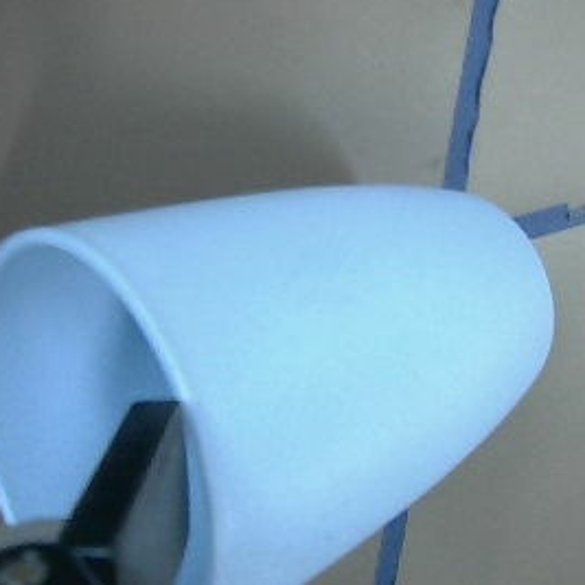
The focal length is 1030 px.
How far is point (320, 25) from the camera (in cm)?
22.2
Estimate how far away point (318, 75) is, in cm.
22.6
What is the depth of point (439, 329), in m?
0.189
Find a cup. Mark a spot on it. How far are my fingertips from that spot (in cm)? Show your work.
Where the fingertips would meet: at (466, 422), depth: about 15.9 cm
Cup: at (342, 340), depth: about 17.1 cm
Forward = object depth - fingertip depth = 17.1 - 15.9 = 1.2 cm
Right of the fingertips: about -2.0 cm
Down from the fingertips: about -1.1 cm
Distance = sqrt(forward^2 + right^2 + down^2) = sqrt(1.2^2 + (-2.0)^2 + (-1.1)^2) = 2.6 cm
